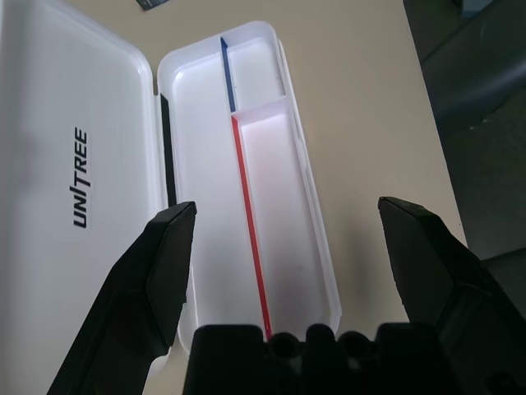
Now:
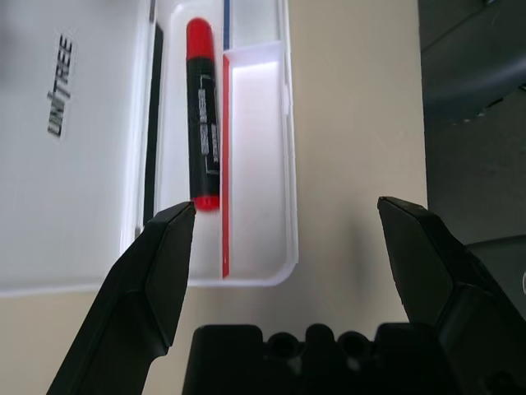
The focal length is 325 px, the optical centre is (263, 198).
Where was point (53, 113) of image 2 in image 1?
[76, 207]
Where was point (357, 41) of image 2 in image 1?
[359, 81]
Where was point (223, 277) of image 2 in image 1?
hidden
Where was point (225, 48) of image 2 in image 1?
[232, 110]
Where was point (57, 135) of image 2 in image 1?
[83, 226]
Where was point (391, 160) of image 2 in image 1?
[419, 195]
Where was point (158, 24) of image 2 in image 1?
[162, 96]
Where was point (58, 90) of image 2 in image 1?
[79, 181]
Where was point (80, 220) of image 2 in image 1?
hidden
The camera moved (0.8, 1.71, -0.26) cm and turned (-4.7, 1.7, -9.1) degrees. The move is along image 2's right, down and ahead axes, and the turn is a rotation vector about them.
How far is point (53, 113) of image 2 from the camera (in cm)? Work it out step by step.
In image 1: (76, 207)
Lens distortion: small
Corrected for the turn = (76, 207) rotated by (4.7, -1.7, 9.1) degrees = (65, 149)
Shift in y = 149 - 113 = 36 px
Pixels from centre = 149 - 198 = -49 px
Depth = (focal length * move down - pixels from centre * move ahead) / shift = (325 * 1.71 - (-49) * (-0.26)) / 36 = (555.75 - 12.74) / 36 = 543.01 / 36 = 15.1 cm
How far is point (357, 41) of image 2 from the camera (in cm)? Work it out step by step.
In image 1: (359, 81)
Lens distortion: small
Corrected for the turn = (359, 81) rotated by (4.7, -1.7, 9.1) degrees = (371, 68)
Shift in y = 68 - 41 = 27 px
Pixels from centre = 68 - 198 = -130 px
Depth = (focal length * move down - pixels from centre * move ahead) / shift = (325 * 1.71 - (-130) * (-0.26)) / 27 = (555.75 - 33.8) / 27 = 521.95 / 27 = 19.3 cm
